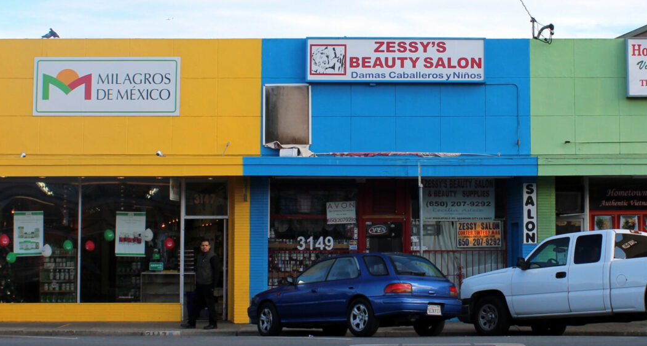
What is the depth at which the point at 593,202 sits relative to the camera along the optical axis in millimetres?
20659

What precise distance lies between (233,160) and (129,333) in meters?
3.85

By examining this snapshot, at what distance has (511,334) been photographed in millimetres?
17347

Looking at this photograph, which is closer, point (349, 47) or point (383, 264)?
point (383, 264)

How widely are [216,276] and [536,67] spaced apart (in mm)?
7655

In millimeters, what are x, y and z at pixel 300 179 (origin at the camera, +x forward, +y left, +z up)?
(20980, 458, -124)

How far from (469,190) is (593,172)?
273 cm

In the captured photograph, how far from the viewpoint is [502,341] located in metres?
14.3

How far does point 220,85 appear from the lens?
20834 mm

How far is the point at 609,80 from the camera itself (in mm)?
20433

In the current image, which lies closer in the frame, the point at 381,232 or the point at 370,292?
the point at 370,292

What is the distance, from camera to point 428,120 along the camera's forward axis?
2051cm

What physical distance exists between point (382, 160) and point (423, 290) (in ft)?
14.2

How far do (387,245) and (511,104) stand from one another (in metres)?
3.87

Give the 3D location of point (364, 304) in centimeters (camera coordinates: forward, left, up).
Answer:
(1614, -65, -208)

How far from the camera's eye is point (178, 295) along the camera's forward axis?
21.0 metres

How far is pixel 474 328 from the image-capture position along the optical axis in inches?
717

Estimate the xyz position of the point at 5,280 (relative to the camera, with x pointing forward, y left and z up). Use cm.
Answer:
(2120, 639, -216)

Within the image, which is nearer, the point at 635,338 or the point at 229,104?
the point at 635,338

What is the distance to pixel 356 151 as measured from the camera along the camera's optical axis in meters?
20.6

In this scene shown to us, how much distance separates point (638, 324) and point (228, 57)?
31.9ft
